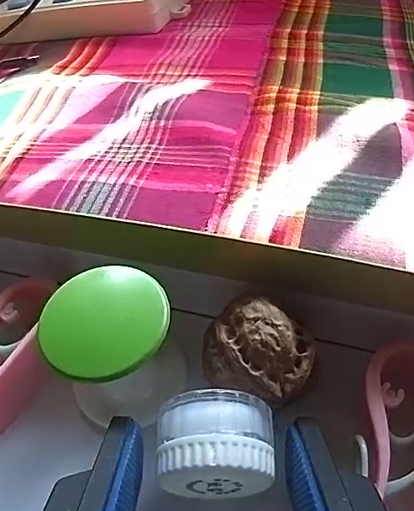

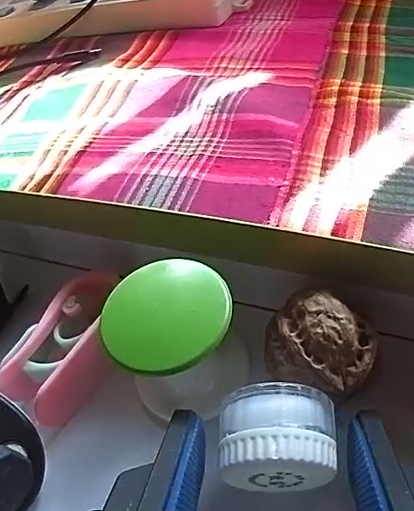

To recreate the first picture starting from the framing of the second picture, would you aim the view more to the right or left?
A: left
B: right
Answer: B: right
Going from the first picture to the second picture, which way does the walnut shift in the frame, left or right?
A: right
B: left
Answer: A: right
